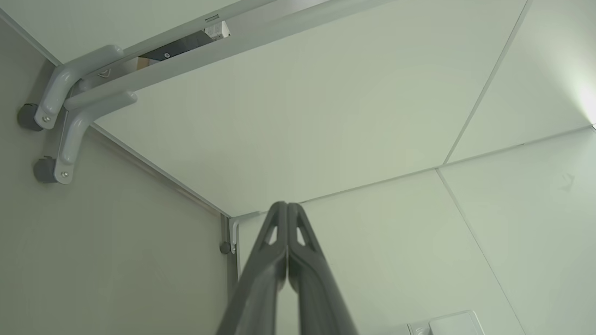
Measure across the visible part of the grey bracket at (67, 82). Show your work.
Physical span ≈ 20.6 cm
Endpoints: (34, 118), (104, 45)
Span in pixels = √((104 − 34)² + (118 − 45)²) = 101 px
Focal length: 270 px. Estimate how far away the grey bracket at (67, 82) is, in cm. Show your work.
Depth = focal length × physical span / span in pixels = 270 × 20.6 / 101 = 55.1 cm
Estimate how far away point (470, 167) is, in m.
1.062
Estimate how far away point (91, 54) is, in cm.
55.9
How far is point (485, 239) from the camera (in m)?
0.932
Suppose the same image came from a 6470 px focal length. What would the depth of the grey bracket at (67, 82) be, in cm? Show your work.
Depth = focal length × physical span / span in pixels = 6470 × 20.6 / 101 = 1319.6 cm
